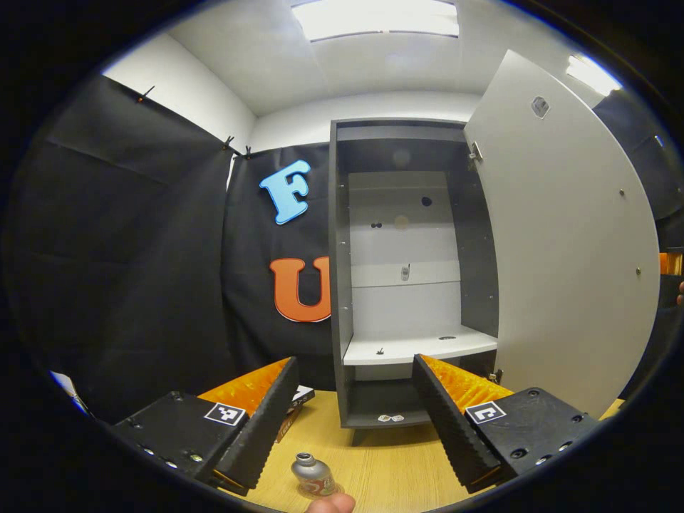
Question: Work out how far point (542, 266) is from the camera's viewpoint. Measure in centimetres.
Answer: About 25.8 centimetres.

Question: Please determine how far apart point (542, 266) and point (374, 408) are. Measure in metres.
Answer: Straight line: 0.510 metres.

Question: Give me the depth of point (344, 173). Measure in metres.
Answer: Roughly 0.614 metres from the viewpoint.

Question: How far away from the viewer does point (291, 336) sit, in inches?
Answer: Roughly 32.7 inches from the viewpoint.

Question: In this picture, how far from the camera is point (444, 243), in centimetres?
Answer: Close to 67.0 centimetres.

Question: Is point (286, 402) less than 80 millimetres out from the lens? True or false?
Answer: False.

